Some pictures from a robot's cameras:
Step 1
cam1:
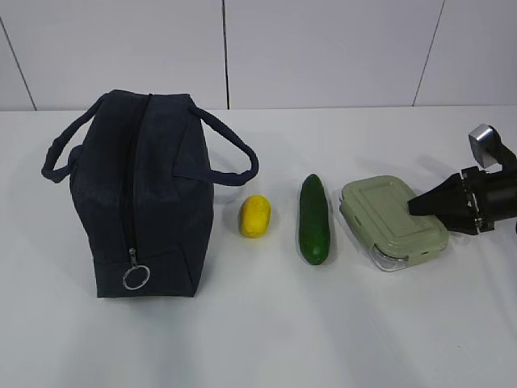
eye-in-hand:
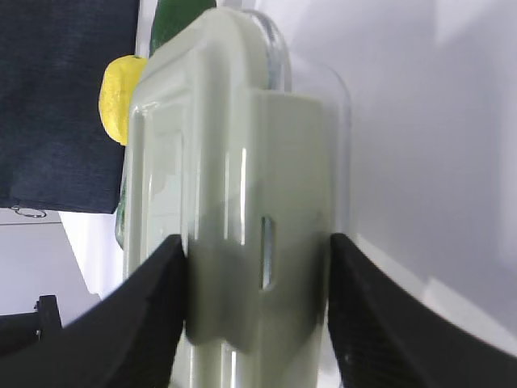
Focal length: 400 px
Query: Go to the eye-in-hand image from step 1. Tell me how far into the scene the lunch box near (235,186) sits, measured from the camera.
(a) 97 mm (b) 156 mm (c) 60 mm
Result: a
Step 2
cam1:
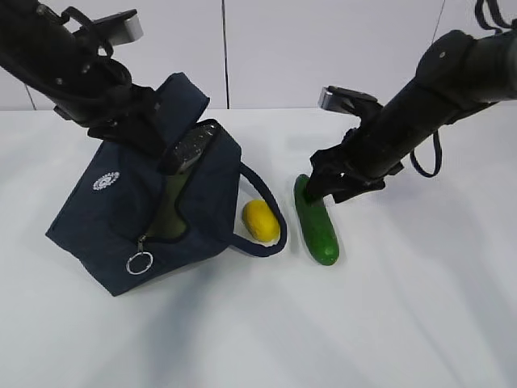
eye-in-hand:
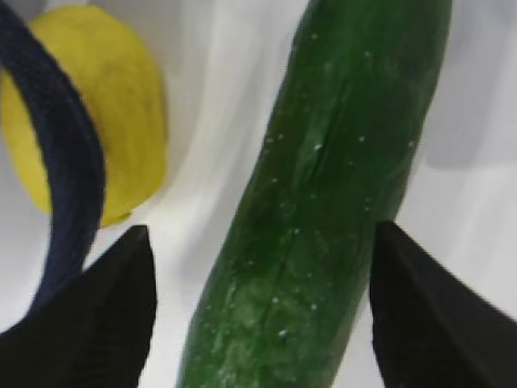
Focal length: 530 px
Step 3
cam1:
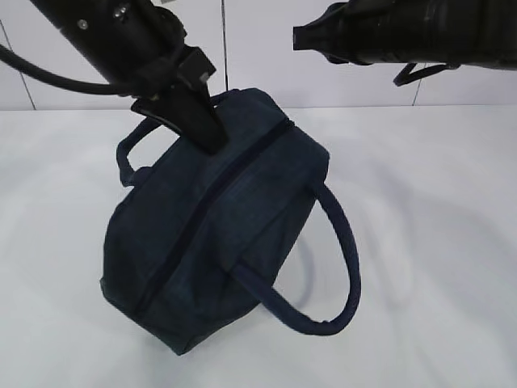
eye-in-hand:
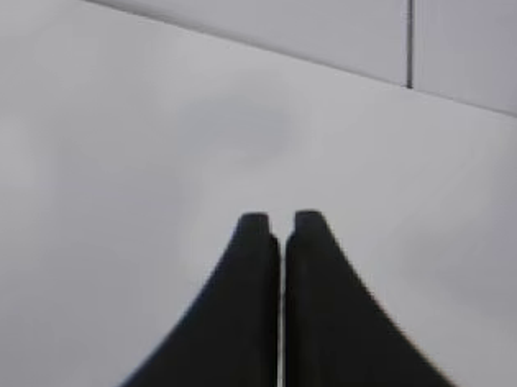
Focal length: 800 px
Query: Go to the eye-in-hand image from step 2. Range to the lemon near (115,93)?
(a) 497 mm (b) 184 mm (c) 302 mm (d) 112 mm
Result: b
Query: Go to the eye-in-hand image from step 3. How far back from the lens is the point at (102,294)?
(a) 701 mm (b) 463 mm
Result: b
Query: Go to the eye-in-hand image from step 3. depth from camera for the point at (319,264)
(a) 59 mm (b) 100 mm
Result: b
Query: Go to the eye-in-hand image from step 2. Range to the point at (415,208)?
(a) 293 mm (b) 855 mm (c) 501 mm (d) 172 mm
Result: d
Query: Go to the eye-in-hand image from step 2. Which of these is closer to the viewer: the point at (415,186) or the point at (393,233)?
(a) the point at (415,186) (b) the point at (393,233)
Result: b
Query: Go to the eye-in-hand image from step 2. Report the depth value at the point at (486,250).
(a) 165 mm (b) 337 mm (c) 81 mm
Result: a
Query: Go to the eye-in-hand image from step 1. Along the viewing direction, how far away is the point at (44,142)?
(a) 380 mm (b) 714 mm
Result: a
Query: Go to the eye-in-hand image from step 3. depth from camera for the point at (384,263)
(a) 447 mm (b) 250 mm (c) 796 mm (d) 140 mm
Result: a
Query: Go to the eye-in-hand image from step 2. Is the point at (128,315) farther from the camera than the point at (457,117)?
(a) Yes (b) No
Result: b
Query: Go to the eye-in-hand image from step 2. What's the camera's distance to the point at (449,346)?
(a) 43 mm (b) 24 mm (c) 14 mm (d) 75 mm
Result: d
